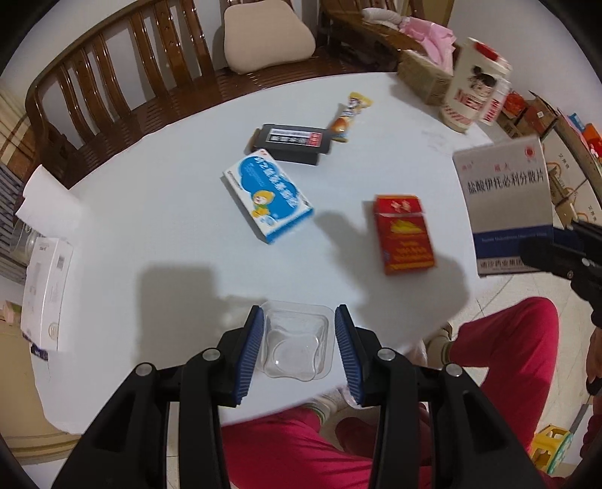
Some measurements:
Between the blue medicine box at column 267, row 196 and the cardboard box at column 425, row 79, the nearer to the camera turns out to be the blue medicine box.
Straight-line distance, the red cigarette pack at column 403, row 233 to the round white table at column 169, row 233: 0.273 m.
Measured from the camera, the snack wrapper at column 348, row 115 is 0.284 m away.
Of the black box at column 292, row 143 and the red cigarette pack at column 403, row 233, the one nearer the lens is the red cigarette pack.
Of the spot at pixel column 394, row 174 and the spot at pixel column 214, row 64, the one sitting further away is the spot at pixel column 214, row 64.
